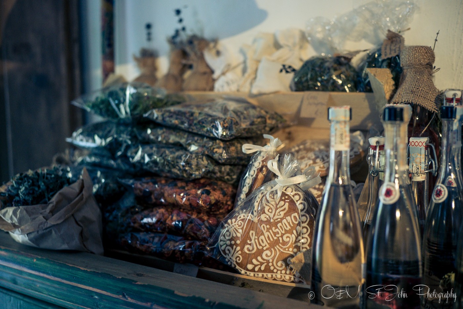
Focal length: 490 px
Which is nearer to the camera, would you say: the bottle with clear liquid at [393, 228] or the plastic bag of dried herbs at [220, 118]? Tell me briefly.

The bottle with clear liquid, it seems.

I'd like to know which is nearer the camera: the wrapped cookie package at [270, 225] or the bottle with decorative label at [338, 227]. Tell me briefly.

The bottle with decorative label.

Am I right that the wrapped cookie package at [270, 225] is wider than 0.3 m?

No.

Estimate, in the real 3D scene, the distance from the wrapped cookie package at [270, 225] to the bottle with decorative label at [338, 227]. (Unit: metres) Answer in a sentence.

My estimate is 0.151 m.

